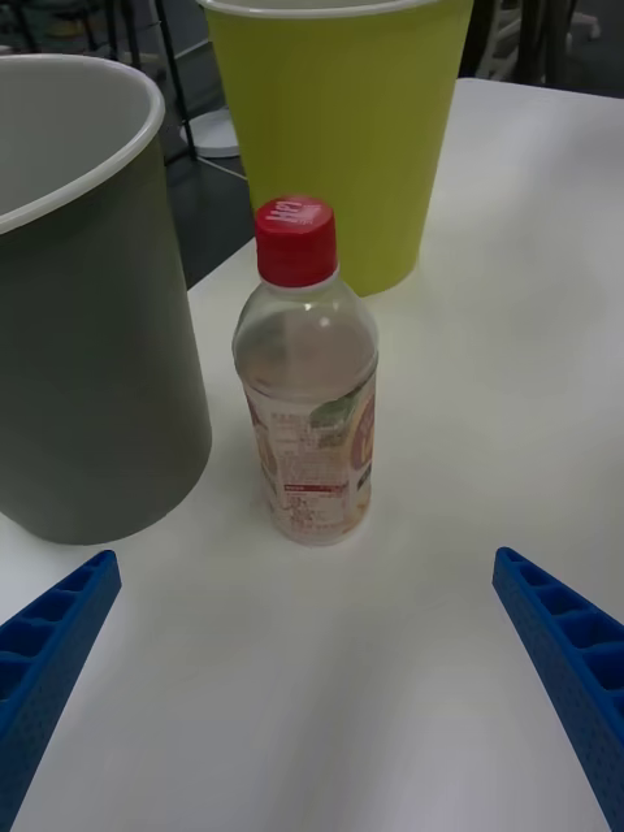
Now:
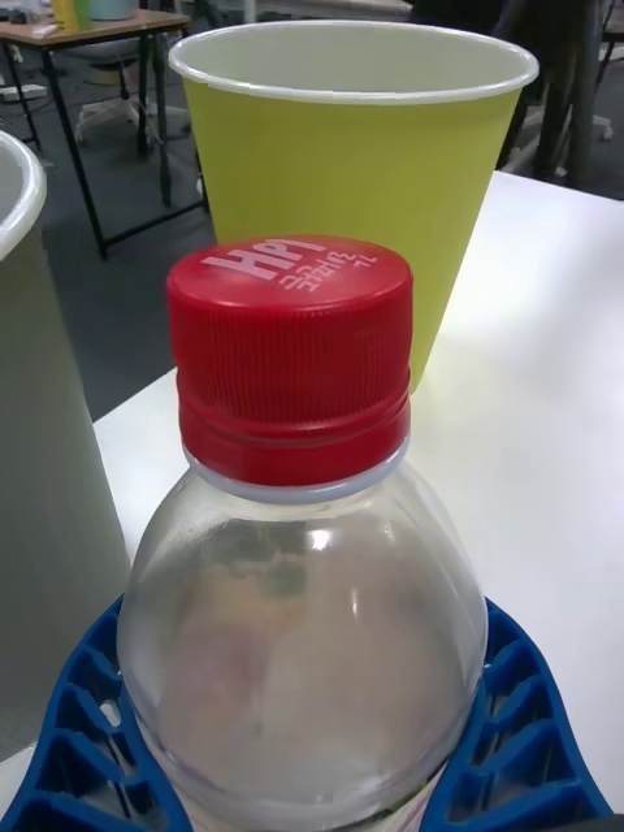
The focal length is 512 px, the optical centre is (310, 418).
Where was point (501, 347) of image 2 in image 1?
[482, 233]
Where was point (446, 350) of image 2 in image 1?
[435, 240]
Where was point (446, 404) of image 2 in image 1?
[437, 281]
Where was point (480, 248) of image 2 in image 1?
[460, 153]
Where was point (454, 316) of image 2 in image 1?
[440, 212]
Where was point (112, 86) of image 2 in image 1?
[77, 37]
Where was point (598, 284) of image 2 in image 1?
[567, 172]
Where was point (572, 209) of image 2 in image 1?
[545, 109]
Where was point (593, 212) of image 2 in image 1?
[564, 110]
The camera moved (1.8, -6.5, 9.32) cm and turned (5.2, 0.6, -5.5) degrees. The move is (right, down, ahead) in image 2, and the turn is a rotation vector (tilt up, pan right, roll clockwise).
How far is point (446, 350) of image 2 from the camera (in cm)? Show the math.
In image 1: (435, 240)
Lens distortion: small
With the camera's turn undone = (435, 240) rotated by (-5.2, -0.6, 5.5) degrees = (440, 303)
Shift in y = 303 - 350 = -47 px
Pixels from centre = 303 - 418 = -115 px
Depth = (focal length × move down - pixels from centre × move ahead) / shift = (512 × (-6.5) - (-115) × 9.32) / (-47) = (-3328 - (-1071.8)) / (-47) = -2256.2 / (-47) = 48.0 cm
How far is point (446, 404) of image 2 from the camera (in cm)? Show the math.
In image 1: (437, 281)
Lens distortion: small
With the camera's turn undone = (437, 281) rotated by (-5.2, -0.6, 5.5) degrees = (439, 342)
Shift in y = 342 - 404 = -62 px
Pixels from centre = 342 - 418 = -76 px
Depth = (focal length × move down - pixels from centre × move ahead) / shift = (512 × (-6.5) - (-76) × 9.32) / (-62) = (-3328 - (-708.32)) / (-62) = -2619.68 / (-62) = 42.3 cm
